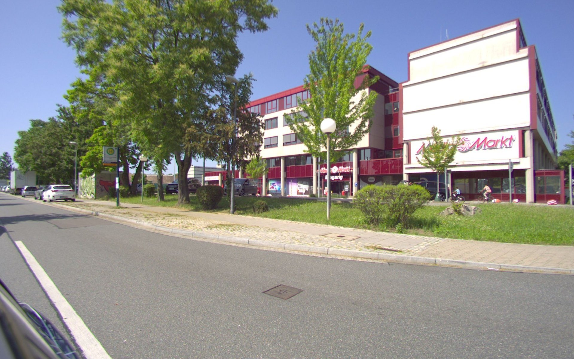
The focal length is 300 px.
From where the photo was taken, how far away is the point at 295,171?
5312 cm

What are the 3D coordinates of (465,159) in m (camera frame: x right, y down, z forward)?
(20.73, -2.13, 33.80)

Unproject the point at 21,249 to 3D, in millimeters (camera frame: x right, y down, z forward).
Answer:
(-6071, 1592, 6931)

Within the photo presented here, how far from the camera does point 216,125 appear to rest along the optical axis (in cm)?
1286

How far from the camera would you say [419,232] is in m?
8.06

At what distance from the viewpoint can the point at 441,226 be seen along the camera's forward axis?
8.53 metres

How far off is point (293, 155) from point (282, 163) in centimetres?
329

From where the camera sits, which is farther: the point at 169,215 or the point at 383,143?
the point at 383,143

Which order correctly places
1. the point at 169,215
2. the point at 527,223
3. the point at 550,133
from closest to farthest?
the point at 527,223
the point at 169,215
the point at 550,133

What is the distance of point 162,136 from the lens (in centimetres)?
1863

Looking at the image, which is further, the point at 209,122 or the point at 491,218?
the point at 209,122

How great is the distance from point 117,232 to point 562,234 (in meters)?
12.1

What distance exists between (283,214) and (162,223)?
15.3 ft

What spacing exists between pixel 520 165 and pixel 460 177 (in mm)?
6706

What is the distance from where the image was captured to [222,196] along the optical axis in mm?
15574

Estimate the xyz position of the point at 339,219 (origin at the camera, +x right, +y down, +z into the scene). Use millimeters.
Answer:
(1967, 1393, 10370)

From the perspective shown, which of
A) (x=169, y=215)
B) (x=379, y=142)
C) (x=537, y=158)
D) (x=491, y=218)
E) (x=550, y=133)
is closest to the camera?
(x=491, y=218)

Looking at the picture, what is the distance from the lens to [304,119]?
1244 cm

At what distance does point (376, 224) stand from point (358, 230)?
0.80 m

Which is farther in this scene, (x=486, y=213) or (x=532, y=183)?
(x=532, y=183)

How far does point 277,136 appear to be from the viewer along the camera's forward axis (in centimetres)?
5481

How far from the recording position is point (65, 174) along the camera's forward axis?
39020 mm

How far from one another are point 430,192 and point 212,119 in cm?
961
